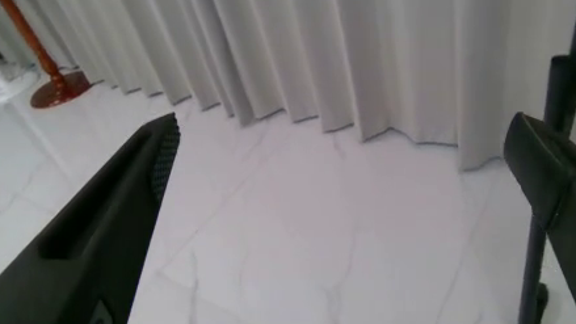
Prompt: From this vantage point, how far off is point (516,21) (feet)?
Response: Roughly 3.5 ft from the viewpoint.

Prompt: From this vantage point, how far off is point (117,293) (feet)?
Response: Roughly 0.5 ft from the viewpoint.

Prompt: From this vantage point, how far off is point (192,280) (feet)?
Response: Roughly 4.1 ft from the viewpoint.

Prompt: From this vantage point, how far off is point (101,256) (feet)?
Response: Roughly 0.5 ft from the viewpoint.

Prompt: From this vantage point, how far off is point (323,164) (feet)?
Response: Roughly 4.9 ft from the viewpoint.

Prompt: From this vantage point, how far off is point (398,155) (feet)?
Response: Roughly 4.7 ft from the viewpoint.

